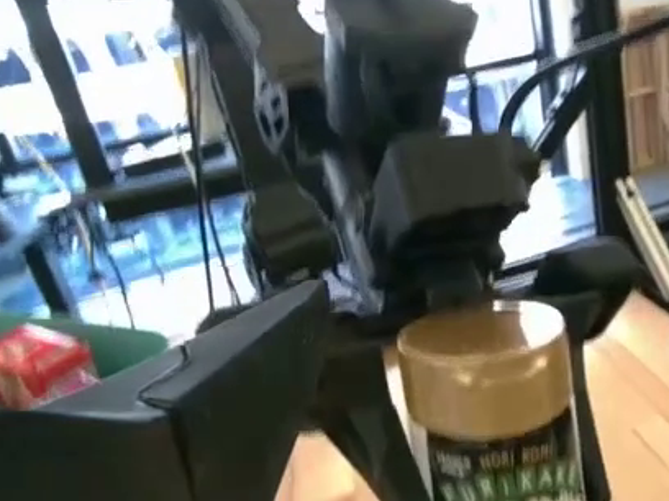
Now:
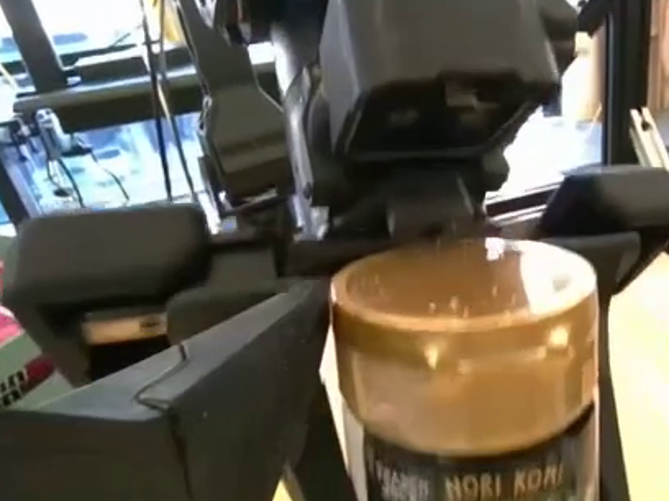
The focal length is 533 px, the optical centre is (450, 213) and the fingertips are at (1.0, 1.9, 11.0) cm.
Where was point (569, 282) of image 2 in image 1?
[548, 327]
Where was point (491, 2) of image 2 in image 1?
[484, 162]
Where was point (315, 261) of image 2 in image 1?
[381, 326]
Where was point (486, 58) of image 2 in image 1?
[483, 197]
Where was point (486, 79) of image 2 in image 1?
[484, 209]
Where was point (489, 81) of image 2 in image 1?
[486, 209]
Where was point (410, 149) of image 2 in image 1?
[437, 247]
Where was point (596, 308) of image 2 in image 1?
[566, 343]
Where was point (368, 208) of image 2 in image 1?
[411, 289]
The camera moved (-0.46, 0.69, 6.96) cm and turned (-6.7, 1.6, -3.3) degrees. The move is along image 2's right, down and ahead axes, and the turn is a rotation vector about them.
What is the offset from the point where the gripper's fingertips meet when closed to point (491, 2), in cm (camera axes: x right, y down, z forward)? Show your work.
Match in image 1: (484, 162)
Lens distortion: small
Corrected for the turn = (484, 162) rotated by (6.7, -1.6, 3.3) degrees = (474, 100)
Shift in y = 100 - 2 = 98 px
Pixels from centre = 100 - 213 = -113 px
Depth = (focal length × move down - pixels from centre × move ahead) / shift = (533 × 0.69 - (-113) × 6.96) / 98 = (367.77 - (-786.48)) / 98 = 1154.25 / 98 = 11.8 cm
Right of the camera = (x - centre x) × depth / focal length = (491 - 450) × 11.8 / 533 = 0.9 cm
Down from the camera = (y - centre y) × depth / focal length = (2 - 213) × 11.8 / 533 = -4.7 cm
From the fingertips = (right, down, depth) - fingertips = (0.9, -4.7, 11.8) - (1.0, 1.9, 11.0) = (-0.1, -6.6, 0.8) cm
Between the fingers? no
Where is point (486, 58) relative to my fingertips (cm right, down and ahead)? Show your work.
Match in image 1: (483, 197)
Lens distortion: small
Corrected for the turn = (483, 197) rotated by (6.7, -1.6, 3.3) degrees = (471, 136)
Shift in y = 136 - 58 = 78 px
Pixels from centre = 136 - 213 = -77 px
Depth = (focal length × move down - pixels from centre × move ahead) / shift = (533 × 0.69 - (-77) × 6.96) / 78 = (367.77 - (-535.92)) / 78 = 903.69 / 78 = 11.6 cm
Right of the camera = (x - centre x) × depth / focal length = (486 - 450) × 11.6 / 533 = 0.8 cm
Down from the camera = (y - centre y) × depth / focal length = (58 - 213) × 11.6 / 533 = -3.4 cm
From the fingertips = (right, down, depth) - fingertips = (0.8, -3.4, 11.6) - (1.0, 1.9, 11.0) = (-0.2, -5.3, 0.6) cm
Between the fingers? no
